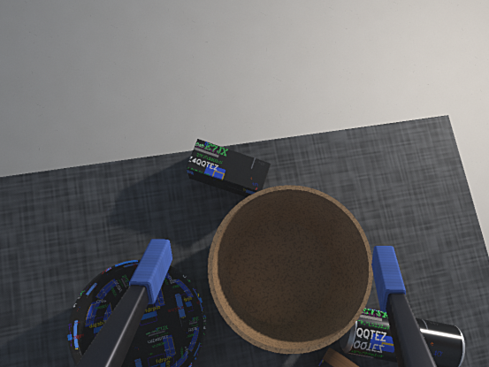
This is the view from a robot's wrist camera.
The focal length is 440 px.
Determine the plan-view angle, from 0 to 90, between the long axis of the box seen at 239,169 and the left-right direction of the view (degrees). 18°
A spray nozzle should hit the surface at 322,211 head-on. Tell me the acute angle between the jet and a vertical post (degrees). 82°
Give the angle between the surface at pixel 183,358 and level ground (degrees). 64°
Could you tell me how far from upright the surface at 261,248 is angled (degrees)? 90°
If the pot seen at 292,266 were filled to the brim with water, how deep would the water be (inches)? 3.6 inches
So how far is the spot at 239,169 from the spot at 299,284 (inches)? 6.1 inches
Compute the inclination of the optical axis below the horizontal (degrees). 75°
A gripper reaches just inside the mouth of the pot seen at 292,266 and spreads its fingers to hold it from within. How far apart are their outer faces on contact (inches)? 6.3 inches
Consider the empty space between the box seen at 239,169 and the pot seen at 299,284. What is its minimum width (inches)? 0.4 inches
